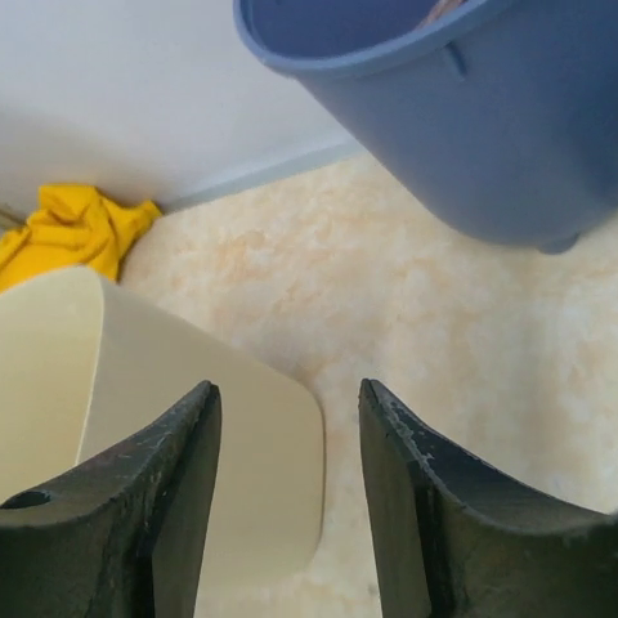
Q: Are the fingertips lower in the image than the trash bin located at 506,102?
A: yes
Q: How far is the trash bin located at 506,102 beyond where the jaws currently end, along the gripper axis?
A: 19.7 centimeters
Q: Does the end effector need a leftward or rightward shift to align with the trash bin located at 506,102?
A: right
